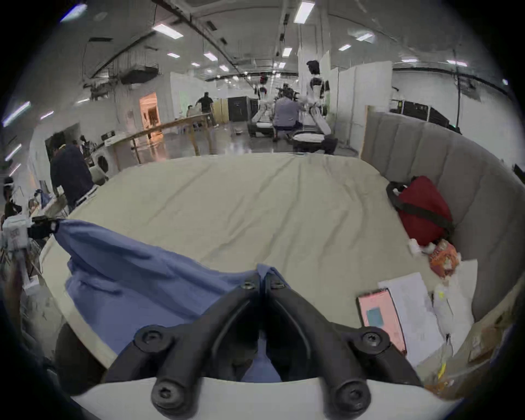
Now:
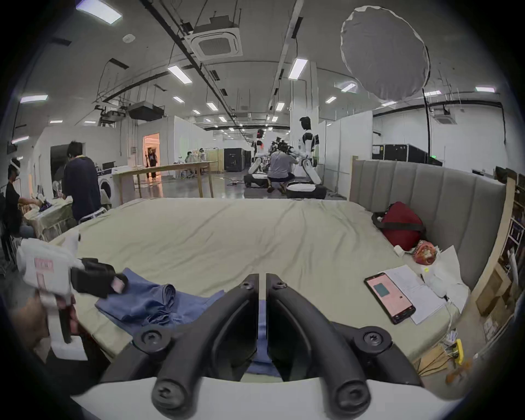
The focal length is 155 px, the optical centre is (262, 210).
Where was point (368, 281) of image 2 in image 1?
[361, 301]
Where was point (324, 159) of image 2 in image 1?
[336, 108]
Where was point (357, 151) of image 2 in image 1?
[372, 101]
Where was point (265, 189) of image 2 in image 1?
[271, 138]
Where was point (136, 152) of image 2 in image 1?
[134, 116]
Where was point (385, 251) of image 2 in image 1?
[396, 244]
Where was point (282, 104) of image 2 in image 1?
[289, 49]
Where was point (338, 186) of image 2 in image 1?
[350, 138]
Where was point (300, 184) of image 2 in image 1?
[308, 134]
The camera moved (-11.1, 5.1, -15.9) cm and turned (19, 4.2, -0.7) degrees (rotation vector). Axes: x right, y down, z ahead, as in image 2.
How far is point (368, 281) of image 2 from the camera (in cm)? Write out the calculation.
Same point in image 1: (361, 301)
Lens distortion: too large to triangulate
Estimated depth ≈ 32.6 cm
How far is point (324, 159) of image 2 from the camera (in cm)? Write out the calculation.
Same point in image 1: (336, 108)
Lens distortion: too large to triangulate
Estimated depth ≈ 381.2 cm
